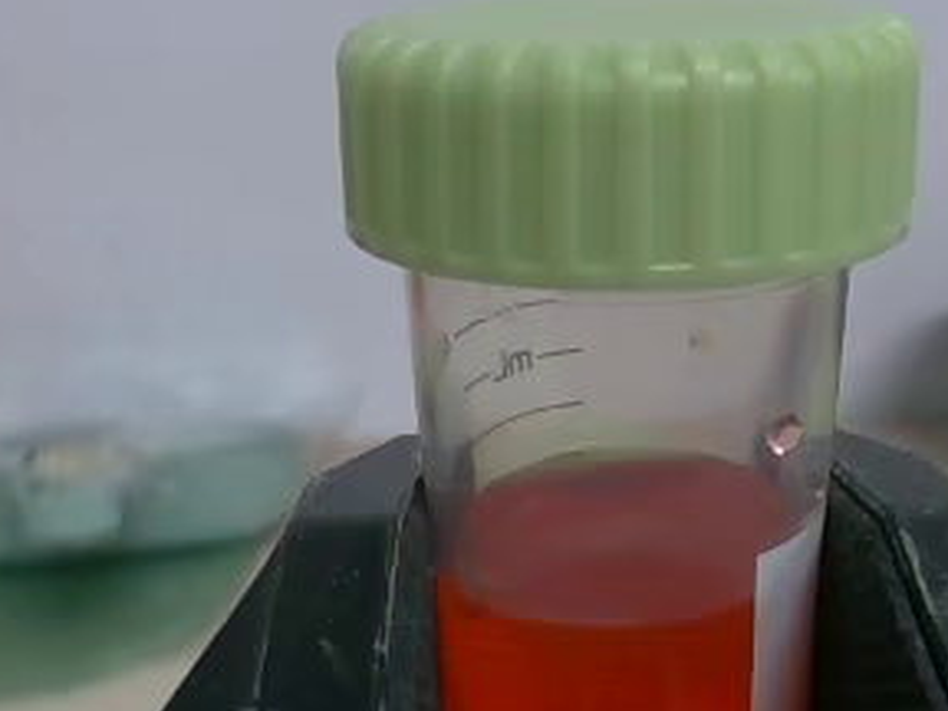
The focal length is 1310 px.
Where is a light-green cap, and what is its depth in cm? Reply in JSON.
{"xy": [669, 139], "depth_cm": 6.6}
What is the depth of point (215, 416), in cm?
49.1
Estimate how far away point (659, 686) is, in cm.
7.8
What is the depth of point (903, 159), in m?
0.074
